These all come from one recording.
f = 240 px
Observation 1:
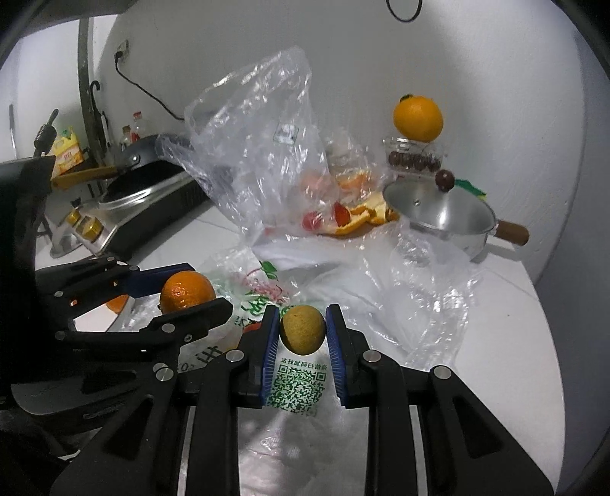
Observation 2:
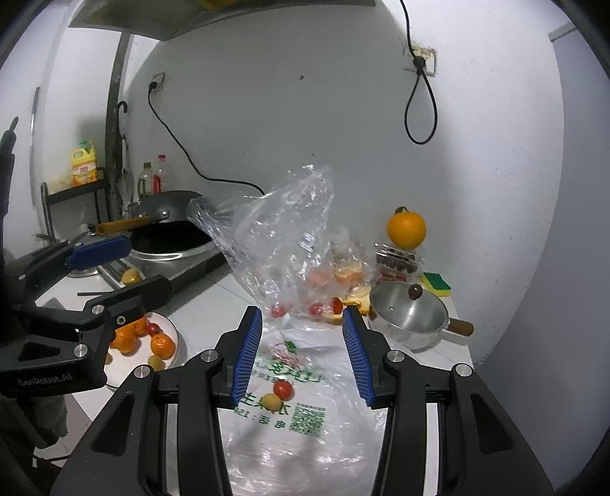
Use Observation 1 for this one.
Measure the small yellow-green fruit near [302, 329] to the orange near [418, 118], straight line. 39.6 cm
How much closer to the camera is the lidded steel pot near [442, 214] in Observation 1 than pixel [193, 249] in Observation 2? 19.9 cm
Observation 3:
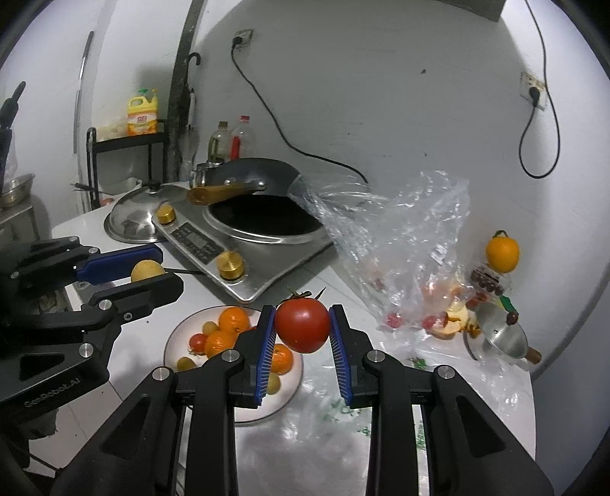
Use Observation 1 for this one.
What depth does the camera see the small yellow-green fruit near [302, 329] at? 10.9 cm
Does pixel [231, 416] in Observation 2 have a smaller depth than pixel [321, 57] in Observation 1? Yes
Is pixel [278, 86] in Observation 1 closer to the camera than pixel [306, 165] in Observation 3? Yes
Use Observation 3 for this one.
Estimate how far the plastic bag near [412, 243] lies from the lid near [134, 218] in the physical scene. 62.8 cm
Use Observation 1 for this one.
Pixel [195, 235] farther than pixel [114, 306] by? 16.2 cm
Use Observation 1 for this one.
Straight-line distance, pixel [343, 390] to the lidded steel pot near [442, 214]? 29.2 cm
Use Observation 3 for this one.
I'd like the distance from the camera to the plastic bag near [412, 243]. 35.5 cm
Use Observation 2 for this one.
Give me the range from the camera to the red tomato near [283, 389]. 28.0 cm
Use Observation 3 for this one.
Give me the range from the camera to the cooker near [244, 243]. 39.4 cm
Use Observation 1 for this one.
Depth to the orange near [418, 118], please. 32.4 cm
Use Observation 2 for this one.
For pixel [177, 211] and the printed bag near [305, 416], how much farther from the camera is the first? 29.4 cm
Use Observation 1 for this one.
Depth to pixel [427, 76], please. 35.4 cm
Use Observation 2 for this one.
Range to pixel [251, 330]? 9.6 cm
